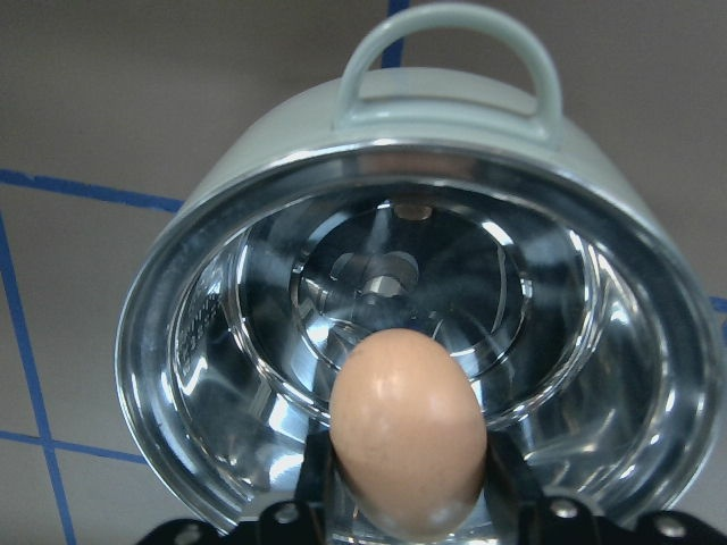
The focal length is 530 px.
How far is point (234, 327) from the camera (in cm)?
27.6
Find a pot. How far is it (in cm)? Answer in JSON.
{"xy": [543, 298], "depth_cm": 28.2}
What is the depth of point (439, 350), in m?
0.15
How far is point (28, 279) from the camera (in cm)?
36.1
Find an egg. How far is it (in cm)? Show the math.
Location: (407, 422)
Edge pixels: (331, 435), (485, 435)
Apparent size = 485 - 331 = 154 px
Actual size ≈ 4.3 cm
Depth = focal length * actual size / apparent size = 530 * 4.3 / 154 = 14.8 cm
